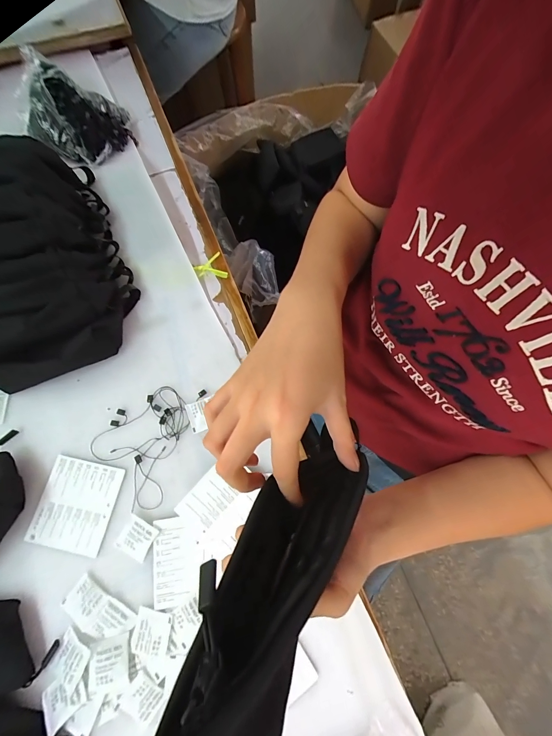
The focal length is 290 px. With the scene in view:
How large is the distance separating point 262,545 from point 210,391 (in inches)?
9.72

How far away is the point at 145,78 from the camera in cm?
55.9

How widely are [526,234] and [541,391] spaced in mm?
95

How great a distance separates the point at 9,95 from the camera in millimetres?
499

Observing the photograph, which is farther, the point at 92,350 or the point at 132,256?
the point at 132,256

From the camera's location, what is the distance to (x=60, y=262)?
1.197 feet

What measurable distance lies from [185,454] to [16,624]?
0.248m

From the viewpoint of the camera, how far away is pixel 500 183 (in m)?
0.167

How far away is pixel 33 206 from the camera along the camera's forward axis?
1.168 feet

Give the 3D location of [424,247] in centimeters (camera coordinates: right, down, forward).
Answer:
(10.5, -8.5, 20.7)

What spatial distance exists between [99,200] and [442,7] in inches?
18.55

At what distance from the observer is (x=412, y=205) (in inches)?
8.24

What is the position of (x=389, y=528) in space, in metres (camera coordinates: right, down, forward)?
(0.097, 0.136, 0.248)

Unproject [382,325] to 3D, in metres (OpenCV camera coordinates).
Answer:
(0.097, -0.039, 0.267)

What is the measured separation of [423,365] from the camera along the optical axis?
0.816 ft

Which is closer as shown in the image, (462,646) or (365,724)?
(365,724)

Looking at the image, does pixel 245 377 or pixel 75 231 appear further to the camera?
pixel 75 231

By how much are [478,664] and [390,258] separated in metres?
1.347

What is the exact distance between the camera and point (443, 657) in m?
0.936

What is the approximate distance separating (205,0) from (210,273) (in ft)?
2.293

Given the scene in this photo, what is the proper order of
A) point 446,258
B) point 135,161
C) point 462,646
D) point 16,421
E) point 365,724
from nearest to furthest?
point 446,258 → point 365,724 → point 16,421 → point 135,161 → point 462,646

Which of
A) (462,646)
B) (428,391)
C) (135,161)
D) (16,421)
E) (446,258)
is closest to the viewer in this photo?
(446,258)

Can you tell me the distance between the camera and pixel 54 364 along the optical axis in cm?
37.3
